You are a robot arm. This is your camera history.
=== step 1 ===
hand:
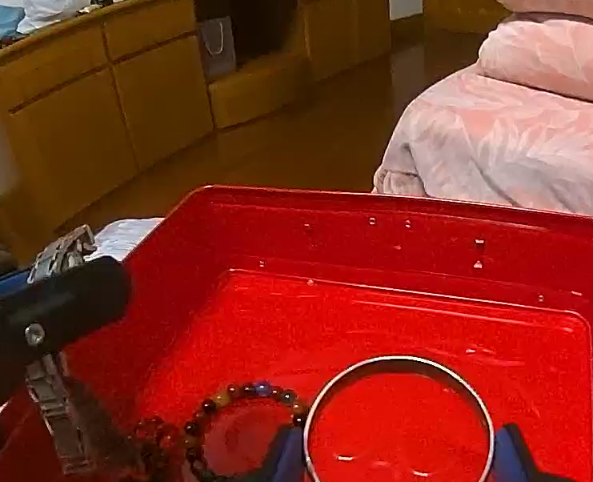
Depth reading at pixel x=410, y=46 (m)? 2.998
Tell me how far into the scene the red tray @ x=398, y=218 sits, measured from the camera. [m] 0.267
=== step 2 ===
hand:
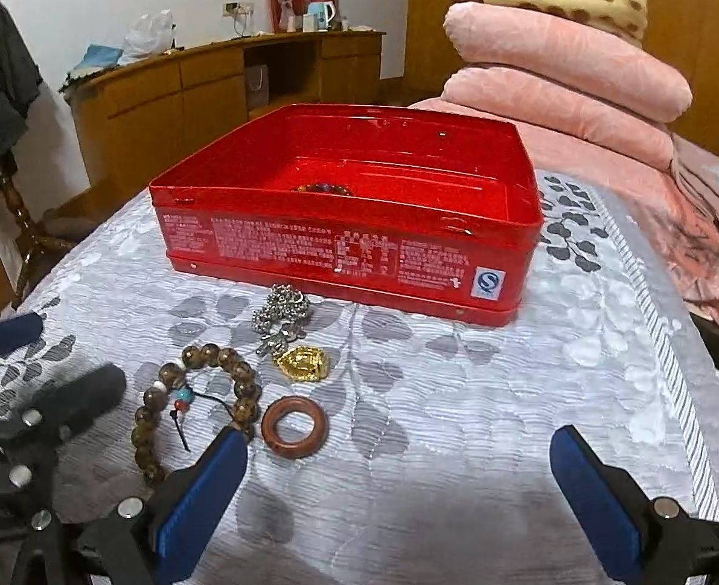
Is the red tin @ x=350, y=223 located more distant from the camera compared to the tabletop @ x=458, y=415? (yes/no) yes
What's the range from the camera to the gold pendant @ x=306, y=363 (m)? 0.177
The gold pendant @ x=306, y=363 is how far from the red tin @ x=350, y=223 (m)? 0.073
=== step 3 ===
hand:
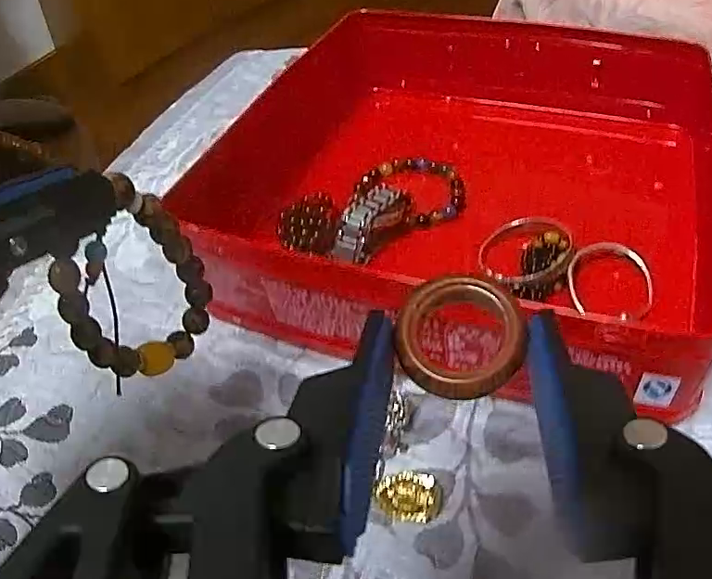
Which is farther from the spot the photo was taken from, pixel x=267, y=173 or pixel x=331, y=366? pixel x=267, y=173
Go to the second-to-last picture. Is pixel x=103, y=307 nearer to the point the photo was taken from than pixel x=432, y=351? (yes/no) no
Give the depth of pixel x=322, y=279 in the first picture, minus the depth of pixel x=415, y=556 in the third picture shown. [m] 0.114
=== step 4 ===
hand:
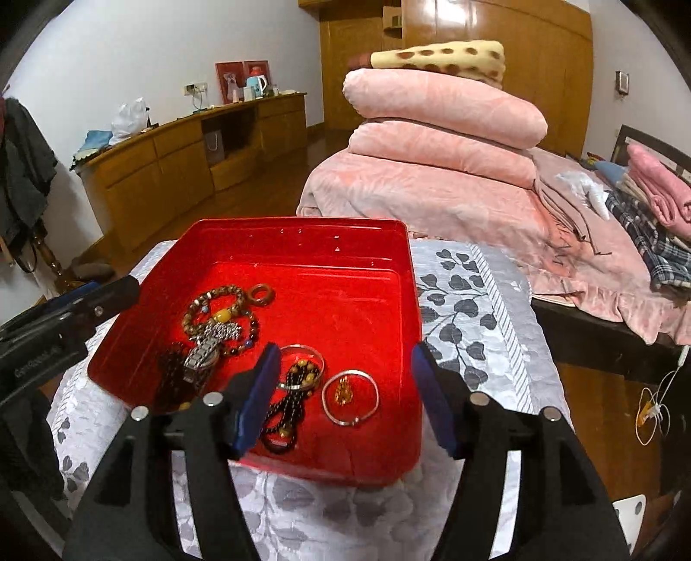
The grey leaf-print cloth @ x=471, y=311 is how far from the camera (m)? 0.253
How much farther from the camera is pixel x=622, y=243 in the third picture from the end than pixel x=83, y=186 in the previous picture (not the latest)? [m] 0.126
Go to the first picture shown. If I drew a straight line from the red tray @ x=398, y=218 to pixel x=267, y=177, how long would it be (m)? 1.338
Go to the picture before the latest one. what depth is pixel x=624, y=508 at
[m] 0.068
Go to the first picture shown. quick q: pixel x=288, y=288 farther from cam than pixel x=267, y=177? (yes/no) no
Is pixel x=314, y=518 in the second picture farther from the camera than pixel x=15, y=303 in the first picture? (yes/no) yes
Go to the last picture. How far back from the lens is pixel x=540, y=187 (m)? 0.618
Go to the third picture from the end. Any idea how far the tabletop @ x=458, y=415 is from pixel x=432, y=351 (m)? 0.040
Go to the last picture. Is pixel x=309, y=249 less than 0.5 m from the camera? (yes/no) yes
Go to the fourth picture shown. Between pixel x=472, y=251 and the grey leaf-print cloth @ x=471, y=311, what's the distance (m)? 0.114
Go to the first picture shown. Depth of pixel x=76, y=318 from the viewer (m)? 0.118
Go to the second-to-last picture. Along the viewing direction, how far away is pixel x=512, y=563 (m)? 0.188
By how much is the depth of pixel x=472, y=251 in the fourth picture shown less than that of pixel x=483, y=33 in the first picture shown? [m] 3.019
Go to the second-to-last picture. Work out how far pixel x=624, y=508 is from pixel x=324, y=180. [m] 0.309
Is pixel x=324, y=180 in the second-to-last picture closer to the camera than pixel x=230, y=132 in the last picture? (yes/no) yes
